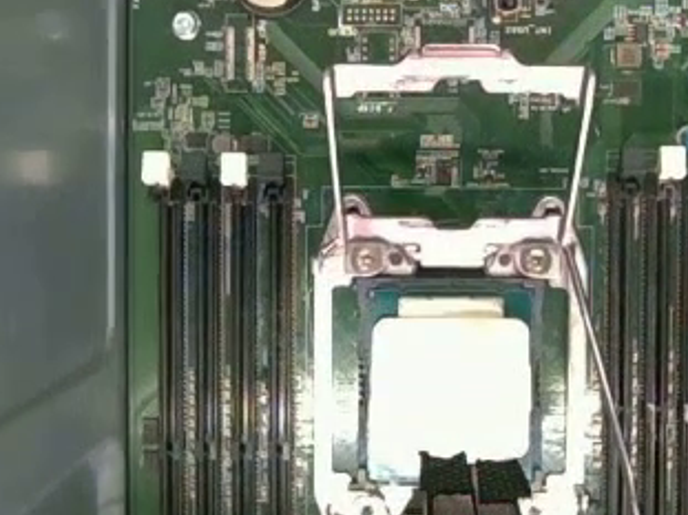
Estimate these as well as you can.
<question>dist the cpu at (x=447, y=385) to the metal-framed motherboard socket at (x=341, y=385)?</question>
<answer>Roughly 31mm.</answer>
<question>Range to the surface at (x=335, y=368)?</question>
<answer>Roughly 252mm.</answer>
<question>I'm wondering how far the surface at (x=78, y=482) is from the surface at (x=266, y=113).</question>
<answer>Roughly 108mm.</answer>
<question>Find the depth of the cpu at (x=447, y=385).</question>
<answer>Roughly 243mm.</answer>
